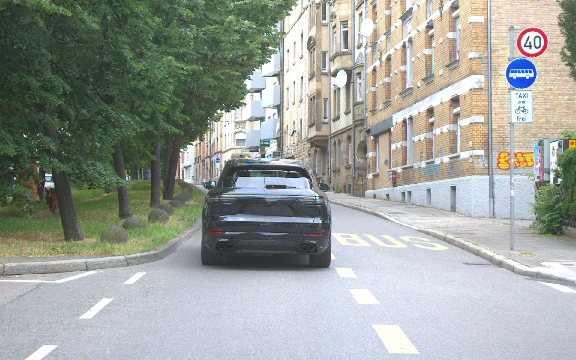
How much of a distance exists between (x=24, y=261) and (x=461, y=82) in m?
24.0

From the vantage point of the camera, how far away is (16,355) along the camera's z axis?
8.16 m

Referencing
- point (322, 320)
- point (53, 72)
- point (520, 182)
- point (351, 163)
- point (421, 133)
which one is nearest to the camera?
point (322, 320)

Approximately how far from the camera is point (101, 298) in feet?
38.4

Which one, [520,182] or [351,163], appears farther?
[351,163]

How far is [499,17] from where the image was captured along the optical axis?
33321mm

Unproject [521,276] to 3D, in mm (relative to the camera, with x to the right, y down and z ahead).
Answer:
(3748, 1579, 16358)

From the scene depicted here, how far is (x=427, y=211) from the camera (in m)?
35.7

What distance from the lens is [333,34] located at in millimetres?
65956

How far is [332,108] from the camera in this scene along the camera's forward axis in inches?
2593

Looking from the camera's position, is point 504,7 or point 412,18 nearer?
point 504,7

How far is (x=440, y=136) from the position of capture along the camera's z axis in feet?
130

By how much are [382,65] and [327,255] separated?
3727cm

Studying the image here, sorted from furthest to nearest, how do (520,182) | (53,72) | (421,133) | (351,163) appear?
(351,163) → (421,133) → (520,182) → (53,72)

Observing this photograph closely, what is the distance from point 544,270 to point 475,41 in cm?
1900

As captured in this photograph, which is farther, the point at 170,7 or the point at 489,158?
the point at 489,158

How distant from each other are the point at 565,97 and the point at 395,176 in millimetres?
15740

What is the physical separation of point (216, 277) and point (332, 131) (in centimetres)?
5192

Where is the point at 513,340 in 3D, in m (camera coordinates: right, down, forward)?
(2.06, 1.48, 9.31)

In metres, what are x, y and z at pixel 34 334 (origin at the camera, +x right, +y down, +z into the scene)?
(-2.25, 1.41, 9.18)

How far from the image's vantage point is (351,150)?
60.6m

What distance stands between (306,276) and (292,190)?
1.23 meters

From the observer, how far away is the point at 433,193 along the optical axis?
3980 cm
